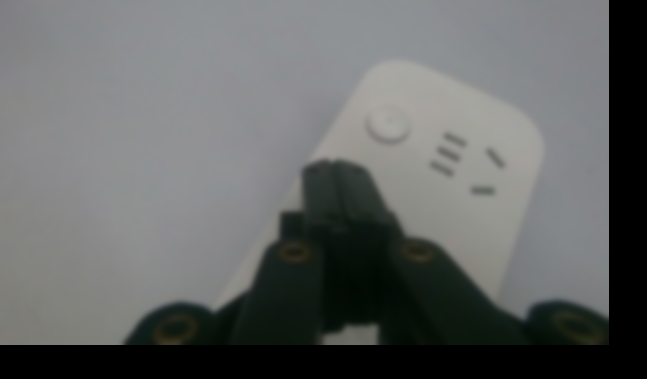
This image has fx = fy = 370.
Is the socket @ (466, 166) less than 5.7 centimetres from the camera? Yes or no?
no
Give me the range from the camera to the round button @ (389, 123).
12.8 centimetres
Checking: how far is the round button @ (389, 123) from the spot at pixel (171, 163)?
9.0 centimetres
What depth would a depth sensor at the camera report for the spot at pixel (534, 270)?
14.3 centimetres
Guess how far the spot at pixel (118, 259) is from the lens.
13.5 centimetres
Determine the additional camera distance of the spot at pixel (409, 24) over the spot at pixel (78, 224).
5.6 centimetres
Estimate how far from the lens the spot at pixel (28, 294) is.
12.8 centimetres
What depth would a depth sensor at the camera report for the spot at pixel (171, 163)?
15.4 centimetres
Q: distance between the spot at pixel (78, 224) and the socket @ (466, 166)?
14.3 centimetres
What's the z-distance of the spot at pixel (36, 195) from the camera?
14.4 centimetres
